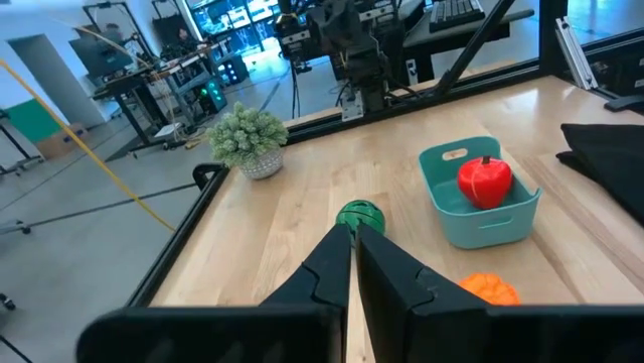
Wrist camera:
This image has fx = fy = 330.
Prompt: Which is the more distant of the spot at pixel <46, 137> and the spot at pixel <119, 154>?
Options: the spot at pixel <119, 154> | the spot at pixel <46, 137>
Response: the spot at pixel <46, 137>

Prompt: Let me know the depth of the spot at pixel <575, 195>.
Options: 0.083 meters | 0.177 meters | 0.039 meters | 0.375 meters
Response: 0.375 meters

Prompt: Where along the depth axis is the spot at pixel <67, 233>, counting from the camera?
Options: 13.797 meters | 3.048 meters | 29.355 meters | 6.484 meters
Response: 3.048 meters

